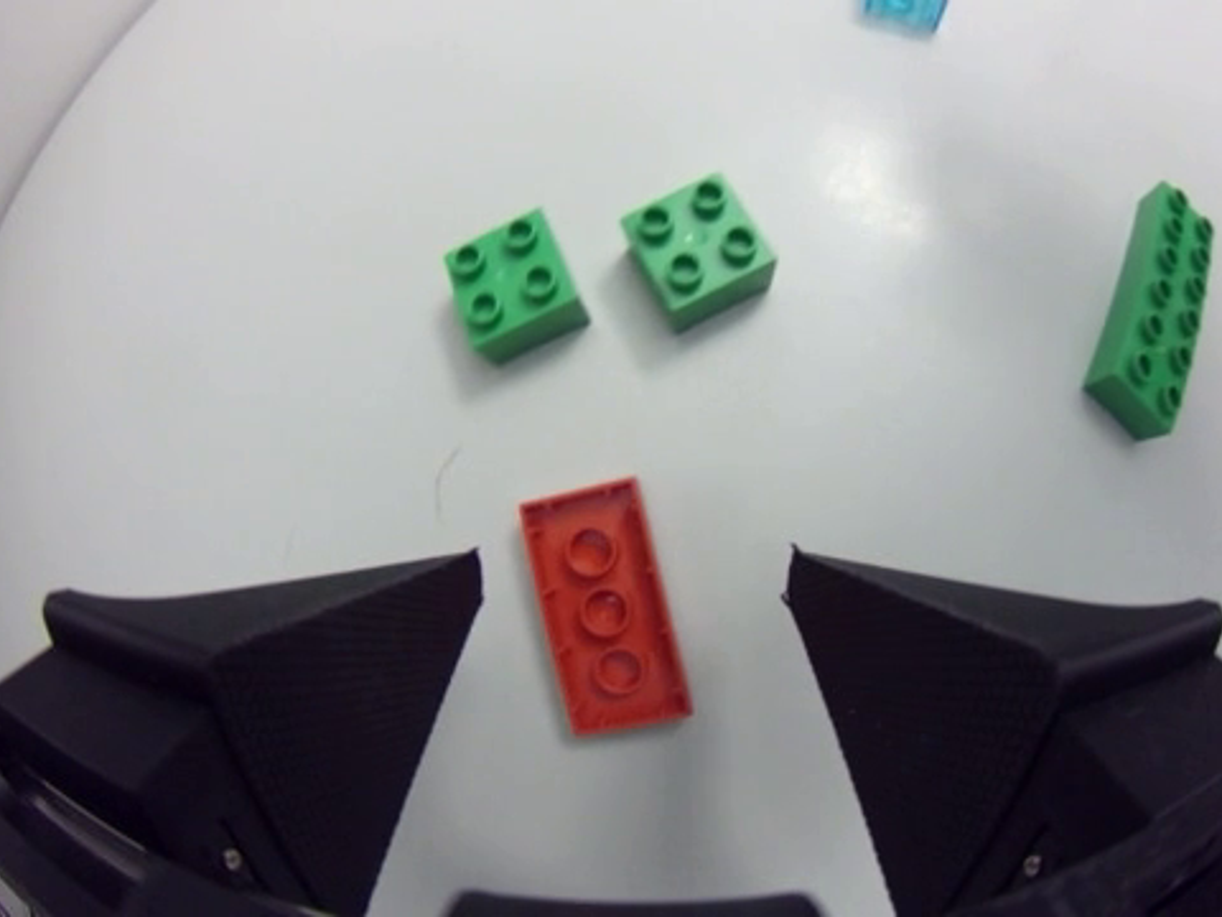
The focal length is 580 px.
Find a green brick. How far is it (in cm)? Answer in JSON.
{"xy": [703, 255], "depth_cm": 14.5}
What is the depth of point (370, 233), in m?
0.182
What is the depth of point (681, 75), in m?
0.178
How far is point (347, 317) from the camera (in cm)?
17.7
